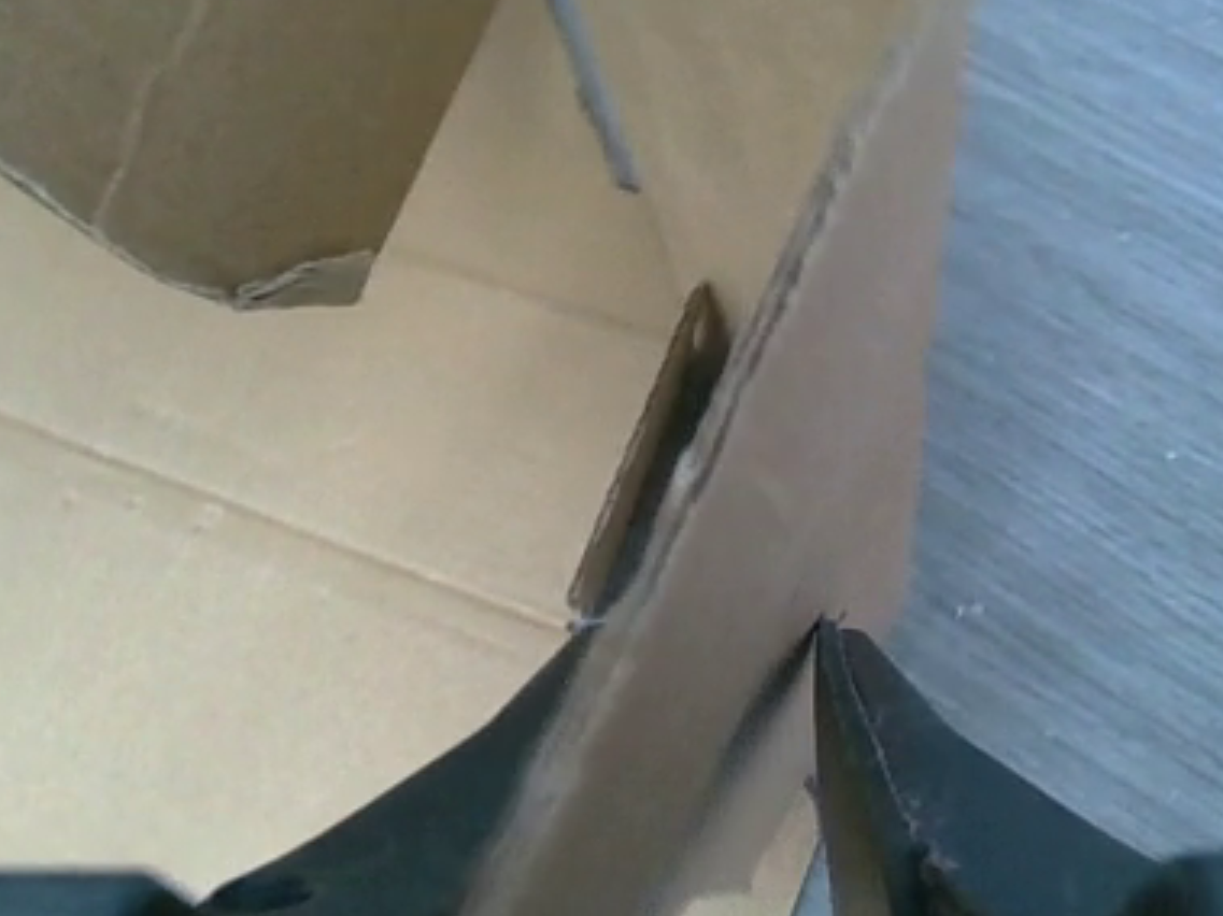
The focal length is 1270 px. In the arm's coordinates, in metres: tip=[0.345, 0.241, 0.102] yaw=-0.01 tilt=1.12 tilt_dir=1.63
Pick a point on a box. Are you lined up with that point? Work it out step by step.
Box: at (33, 382)
Where the gripper would land if lowered straight down: (784, 700)
Error right in the picture ≈ -0.162 m
Error up in the picture ≈ 0.068 m
Picture right, in the arm's axes = (cos(yaw), sin(yaw)) = (cos(-0.01), sin(-0.01)) = (1.000, -0.010)
Picture up, in the arm's axes = (-sin(yaw), cos(yaw)) = (0.010, 1.000)
Move = error right · picture right + error up · picture up = -0.162 · (1.000, -0.010) + 0.068 · (0.010, 1.000) = (-0.161, 0.070) m
New position = tip + move = (0.345, 0.241) + (-0.161, 0.070) = (0.184, 0.311) m
Length of the move = √((-0.161)² + 0.070²) = 0.176 m
Lined up (within 0.02 m)? 0.176 ≥ 0.02, so no
